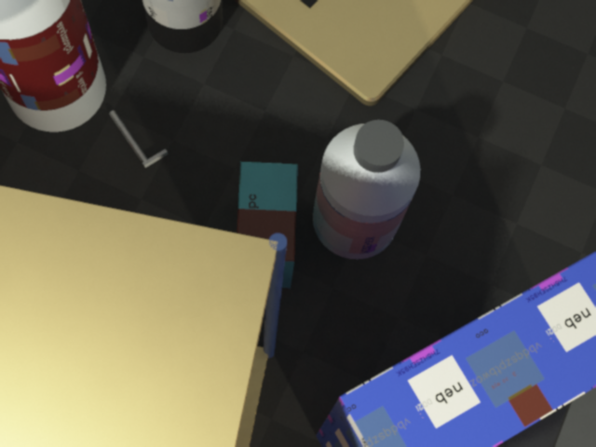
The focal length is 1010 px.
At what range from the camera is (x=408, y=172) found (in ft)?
2.119

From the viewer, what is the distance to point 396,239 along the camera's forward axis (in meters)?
0.758

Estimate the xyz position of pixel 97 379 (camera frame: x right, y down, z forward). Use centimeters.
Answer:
(-8.6, 6.7, 43.5)

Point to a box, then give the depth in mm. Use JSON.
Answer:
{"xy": [269, 205], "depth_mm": 681}

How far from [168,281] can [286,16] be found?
399 mm

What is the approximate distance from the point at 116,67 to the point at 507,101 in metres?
0.308

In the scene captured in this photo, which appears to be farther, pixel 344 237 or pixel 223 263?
pixel 344 237

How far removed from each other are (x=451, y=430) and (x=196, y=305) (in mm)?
155

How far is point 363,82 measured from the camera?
2.565ft

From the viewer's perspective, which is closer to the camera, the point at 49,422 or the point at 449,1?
the point at 49,422

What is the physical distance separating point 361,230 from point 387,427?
0.650 ft

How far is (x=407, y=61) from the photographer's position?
78.9cm

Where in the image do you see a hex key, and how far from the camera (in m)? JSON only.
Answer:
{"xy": [134, 143], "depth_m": 0.767}

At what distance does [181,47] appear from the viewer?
787 mm

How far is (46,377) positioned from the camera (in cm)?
43.4

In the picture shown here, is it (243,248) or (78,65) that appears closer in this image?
(243,248)

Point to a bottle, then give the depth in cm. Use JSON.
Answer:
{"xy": [364, 189], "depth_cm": 63.8}

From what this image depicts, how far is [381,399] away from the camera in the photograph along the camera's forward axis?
0.514 metres

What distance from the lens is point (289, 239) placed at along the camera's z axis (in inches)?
26.55

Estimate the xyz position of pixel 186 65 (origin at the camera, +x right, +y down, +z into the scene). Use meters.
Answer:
(-0.087, -0.124, 0.793)
